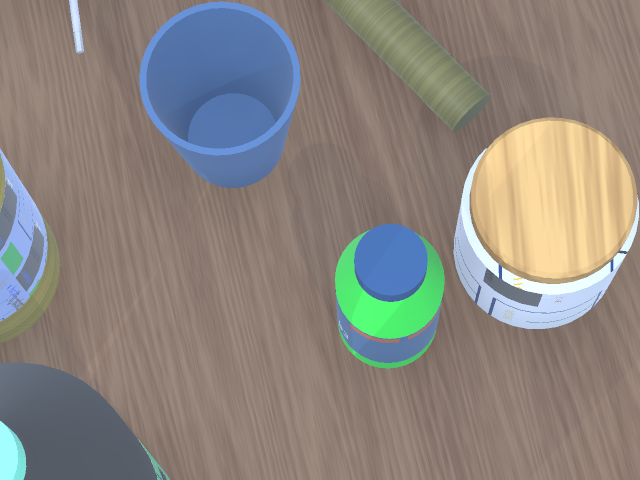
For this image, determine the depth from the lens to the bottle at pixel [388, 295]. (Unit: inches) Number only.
32

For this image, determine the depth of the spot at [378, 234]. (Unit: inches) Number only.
32

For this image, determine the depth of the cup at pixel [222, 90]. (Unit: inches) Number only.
38

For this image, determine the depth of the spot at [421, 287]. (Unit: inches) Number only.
33

